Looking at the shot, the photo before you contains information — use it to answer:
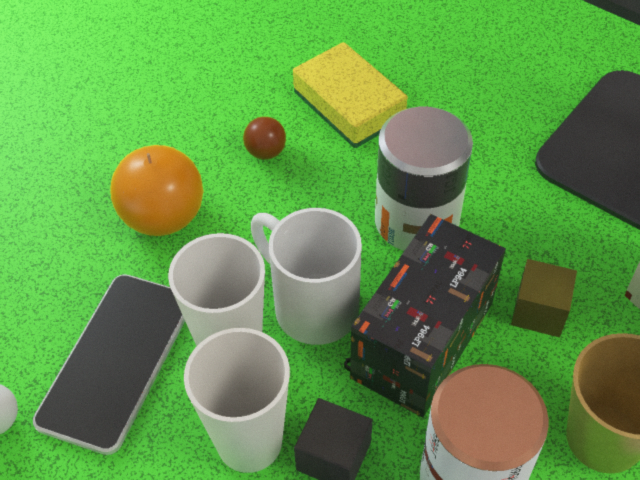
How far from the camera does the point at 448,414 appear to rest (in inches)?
22.80

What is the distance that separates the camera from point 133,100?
907 mm

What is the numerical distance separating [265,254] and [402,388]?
0.164 m

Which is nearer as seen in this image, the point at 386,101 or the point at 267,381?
the point at 267,381

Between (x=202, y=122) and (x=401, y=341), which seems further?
(x=202, y=122)

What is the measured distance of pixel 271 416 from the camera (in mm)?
600

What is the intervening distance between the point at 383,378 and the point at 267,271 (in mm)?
153

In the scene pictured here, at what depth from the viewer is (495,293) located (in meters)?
0.764

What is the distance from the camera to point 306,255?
0.751m

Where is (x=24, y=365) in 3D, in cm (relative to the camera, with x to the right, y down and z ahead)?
(-23.5, 10.0, 73.1)

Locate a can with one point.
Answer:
(484,426)

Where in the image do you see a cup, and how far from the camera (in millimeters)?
(610, 401), 692 millimeters

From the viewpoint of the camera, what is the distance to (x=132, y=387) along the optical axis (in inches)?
27.89

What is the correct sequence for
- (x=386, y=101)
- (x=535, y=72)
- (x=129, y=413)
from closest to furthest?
(x=129, y=413)
(x=386, y=101)
(x=535, y=72)

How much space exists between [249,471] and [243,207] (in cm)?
25.1

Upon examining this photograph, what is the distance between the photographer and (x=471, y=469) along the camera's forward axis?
0.566 metres

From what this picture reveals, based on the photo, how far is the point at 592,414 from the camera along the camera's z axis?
23.81 inches

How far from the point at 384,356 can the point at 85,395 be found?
234mm

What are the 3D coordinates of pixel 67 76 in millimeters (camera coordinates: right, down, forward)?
(-256, -166, 930)
